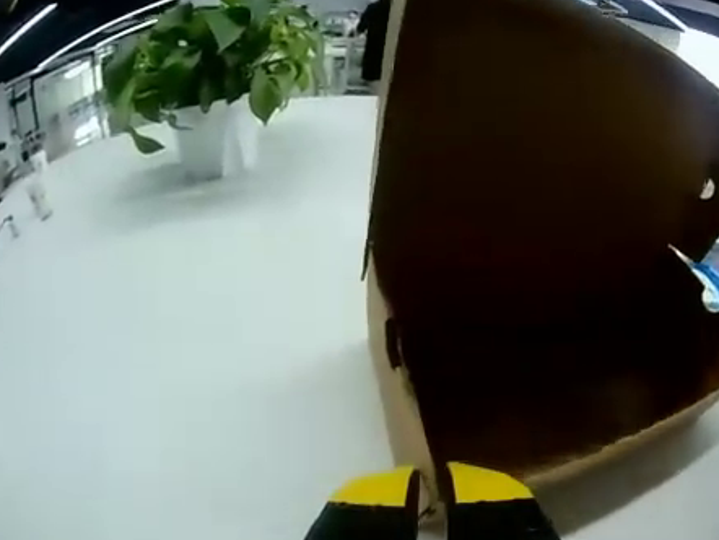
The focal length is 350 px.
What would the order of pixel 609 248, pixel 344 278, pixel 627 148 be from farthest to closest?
1. pixel 344 278
2. pixel 609 248
3. pixel 627 148

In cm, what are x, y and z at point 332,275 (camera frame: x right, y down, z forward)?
(-2.6, 0.5, 32.9)

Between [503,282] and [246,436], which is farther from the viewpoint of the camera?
[503,282]

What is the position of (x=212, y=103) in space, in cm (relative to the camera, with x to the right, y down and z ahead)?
(-21.9, -23.8, 41.7)

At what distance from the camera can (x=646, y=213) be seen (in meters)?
0.20

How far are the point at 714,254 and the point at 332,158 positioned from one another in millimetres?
663

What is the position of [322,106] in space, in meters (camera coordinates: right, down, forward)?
(-0.116, -0.441, 0.857)

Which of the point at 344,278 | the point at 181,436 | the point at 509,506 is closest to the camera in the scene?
the point at 509,506

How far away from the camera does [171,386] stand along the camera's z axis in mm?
235

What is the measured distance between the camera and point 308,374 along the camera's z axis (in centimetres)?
24.5

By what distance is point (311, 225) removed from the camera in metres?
0.40

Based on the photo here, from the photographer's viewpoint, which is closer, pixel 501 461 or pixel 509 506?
pixel 509 506

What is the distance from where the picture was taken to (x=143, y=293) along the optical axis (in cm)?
31.7

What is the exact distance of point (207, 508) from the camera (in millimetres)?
165

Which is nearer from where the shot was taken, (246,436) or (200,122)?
(246,436)

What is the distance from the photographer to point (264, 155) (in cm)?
57.9

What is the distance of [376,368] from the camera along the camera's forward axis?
236 millimetres

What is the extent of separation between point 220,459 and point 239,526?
0.05 m

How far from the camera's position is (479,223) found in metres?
0.21

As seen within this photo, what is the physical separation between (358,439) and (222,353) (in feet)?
0.43

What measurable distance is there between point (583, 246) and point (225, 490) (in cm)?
30.9

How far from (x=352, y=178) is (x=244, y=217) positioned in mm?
168

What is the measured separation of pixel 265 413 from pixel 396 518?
0.559ft
